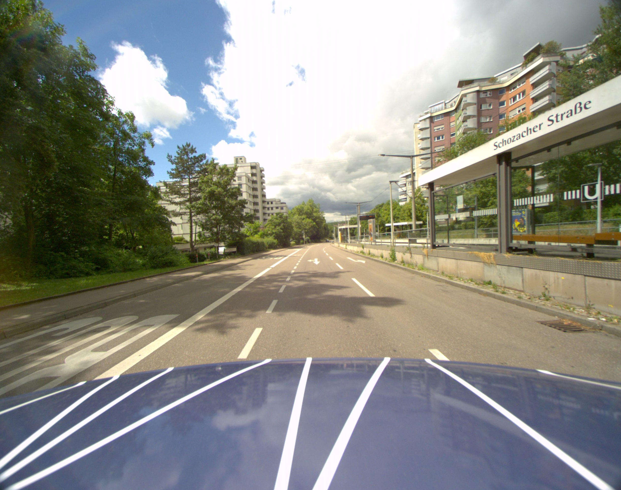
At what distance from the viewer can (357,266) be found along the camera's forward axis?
14.0 metres

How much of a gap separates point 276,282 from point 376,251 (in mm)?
10526

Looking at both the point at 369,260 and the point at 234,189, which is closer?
the point at 369,260

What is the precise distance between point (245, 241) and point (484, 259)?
2333 cm

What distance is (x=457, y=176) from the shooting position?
7437 millimetres

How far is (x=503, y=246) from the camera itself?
591cm

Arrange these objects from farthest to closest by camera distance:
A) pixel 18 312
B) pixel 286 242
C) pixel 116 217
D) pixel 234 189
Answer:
pixel 286 242, pixel 234 189, pixel 116 217, pixel 18 312

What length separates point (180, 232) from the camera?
61040 mm

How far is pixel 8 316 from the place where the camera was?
5512mm

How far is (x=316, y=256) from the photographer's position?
23391 millimetres

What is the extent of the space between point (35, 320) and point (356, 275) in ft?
32.2

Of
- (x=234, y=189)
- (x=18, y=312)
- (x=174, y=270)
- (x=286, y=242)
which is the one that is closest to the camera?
(x=18, y=312)

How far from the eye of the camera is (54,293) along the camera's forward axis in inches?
289

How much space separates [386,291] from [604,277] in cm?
430

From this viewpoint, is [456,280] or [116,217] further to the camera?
[116,217]

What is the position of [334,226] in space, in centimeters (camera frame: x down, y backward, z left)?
(-458, -5820, -624)

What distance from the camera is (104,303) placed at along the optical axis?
6.52 metres

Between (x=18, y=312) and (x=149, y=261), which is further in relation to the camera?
(x=149, y=261)

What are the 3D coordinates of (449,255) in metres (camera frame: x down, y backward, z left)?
(0.38, -8.17, -4.91)

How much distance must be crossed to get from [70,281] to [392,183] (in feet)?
58.5

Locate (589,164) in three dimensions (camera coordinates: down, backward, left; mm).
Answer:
(-7906, -22611, -27411)

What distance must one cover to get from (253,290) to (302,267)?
21.3 feet

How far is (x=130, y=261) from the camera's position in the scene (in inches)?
580
